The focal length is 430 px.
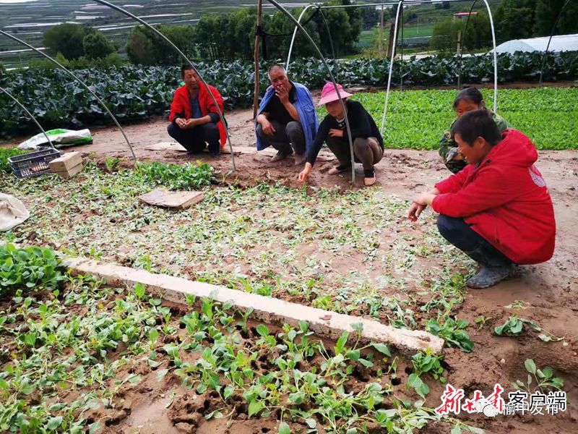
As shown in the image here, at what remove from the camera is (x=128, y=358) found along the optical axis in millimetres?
2285

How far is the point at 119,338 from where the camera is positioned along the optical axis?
243 centimetres

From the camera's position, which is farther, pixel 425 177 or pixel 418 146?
pixel 418 146

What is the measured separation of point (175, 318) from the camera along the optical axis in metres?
2.62

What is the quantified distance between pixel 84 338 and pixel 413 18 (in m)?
49.5

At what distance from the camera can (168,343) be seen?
2383 mm

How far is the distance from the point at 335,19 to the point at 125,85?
12.0 m

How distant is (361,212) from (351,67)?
10.2m

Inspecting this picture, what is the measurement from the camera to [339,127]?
15.0 feet

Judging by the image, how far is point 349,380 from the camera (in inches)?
81.0

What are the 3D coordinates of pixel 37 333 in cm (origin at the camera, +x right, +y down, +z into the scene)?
(-146, 67, 248)

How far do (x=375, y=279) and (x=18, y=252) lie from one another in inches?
102

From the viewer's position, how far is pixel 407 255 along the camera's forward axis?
3166 millimetres

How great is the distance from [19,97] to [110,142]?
3174mm

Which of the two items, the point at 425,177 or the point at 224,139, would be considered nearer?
the point at 425,177

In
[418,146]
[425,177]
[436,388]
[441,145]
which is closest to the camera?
[436,388]

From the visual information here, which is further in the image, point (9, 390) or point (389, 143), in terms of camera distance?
point (389, 143)

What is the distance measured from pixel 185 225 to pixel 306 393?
2.42 metres

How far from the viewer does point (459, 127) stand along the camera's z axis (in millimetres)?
2439

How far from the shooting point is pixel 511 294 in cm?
256

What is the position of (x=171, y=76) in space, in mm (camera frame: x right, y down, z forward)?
(-3459, -4140, 12648)

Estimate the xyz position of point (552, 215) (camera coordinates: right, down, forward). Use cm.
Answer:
(149, -1, 243)

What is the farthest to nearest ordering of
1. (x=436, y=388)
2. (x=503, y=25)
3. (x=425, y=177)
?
(x=503, y=25) > (x=425, y=177) > (x=436, y=388)
